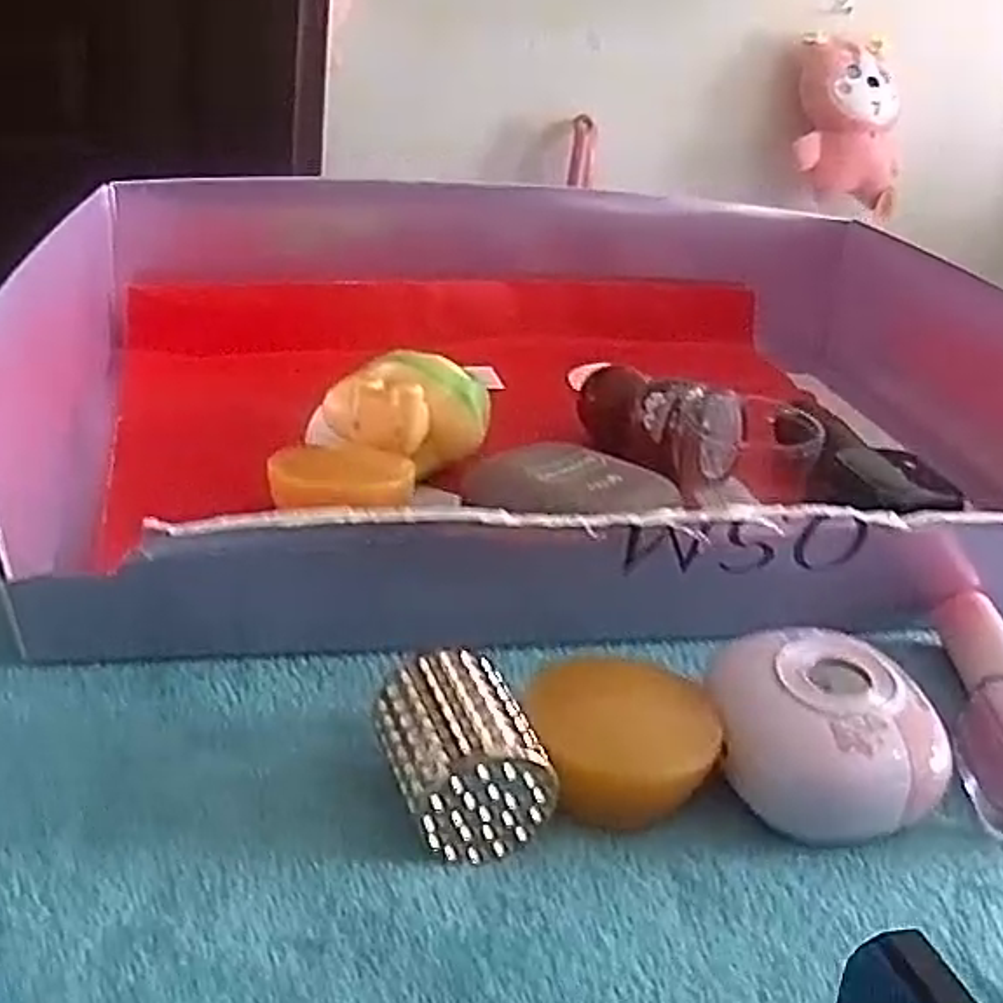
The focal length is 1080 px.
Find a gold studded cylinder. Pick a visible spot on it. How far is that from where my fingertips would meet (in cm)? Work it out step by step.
Where the fingertips would meet: at (405, 916), depth ≈ 13.1 cm
Gold studded cylinder: at (464, 757), depth ≈ 17.2 cm
Ahead = object depth − fingertip depth = 17.2 − 13.1 = 4.1 cm
Right of the fingertips ≈ 0.9 cm
Down from the fingertips ≈ -1.5 cm
Distance = √(ahead² + right² + down²) = √(4.1² + 0.9² + (-1.5)²) = 4.5 cm
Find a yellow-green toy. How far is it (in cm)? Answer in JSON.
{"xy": [400, 409], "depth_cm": 28.4}
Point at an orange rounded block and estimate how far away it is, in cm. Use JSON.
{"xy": [621, 740], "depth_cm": 18.7}
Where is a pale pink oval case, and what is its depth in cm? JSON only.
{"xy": [827, 736], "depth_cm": 18.0}
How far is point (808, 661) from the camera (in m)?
0.198
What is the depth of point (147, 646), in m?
0.221
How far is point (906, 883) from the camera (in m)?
0.179
